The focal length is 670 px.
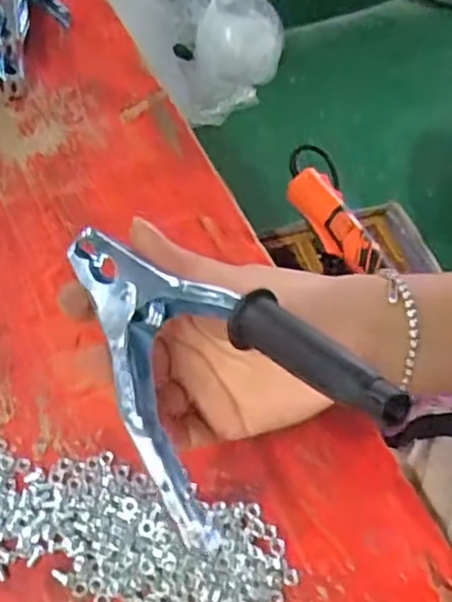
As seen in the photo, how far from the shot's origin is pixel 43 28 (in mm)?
581

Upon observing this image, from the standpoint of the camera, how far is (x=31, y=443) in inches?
14.31

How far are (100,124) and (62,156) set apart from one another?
40mm

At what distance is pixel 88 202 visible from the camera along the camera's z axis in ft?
1.521

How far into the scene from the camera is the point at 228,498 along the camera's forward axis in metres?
0.362

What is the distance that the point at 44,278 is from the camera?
42.7 cm

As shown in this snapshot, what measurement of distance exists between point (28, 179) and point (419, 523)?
335 mm

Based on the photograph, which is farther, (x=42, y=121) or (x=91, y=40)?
(x=91, y=40)

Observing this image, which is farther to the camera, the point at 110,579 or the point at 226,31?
the point at 226,31

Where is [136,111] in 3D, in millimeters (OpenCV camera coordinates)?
(-70, -147, 517)

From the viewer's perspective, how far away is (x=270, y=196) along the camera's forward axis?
1.665 meters

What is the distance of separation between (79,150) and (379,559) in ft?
1.110

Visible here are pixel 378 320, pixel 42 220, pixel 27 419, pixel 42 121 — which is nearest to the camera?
pixel 378 320

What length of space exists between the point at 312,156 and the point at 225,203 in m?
0.438

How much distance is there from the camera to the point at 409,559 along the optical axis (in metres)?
0.357

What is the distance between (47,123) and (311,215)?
0.374 metres

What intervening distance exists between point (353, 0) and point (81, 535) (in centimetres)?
192.8

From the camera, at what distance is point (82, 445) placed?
14.40 inches

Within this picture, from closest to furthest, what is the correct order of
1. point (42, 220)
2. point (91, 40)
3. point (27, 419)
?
1. point (27, 419)
2. point (42, 220)
3. point (91, 40)

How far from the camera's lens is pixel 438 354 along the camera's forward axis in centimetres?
31.8

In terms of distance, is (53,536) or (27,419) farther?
(27,419)

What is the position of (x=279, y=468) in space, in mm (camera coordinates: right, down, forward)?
(29, 93, 375)

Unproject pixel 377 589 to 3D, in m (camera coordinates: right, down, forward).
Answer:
(0.076, 0.146, 0.345)
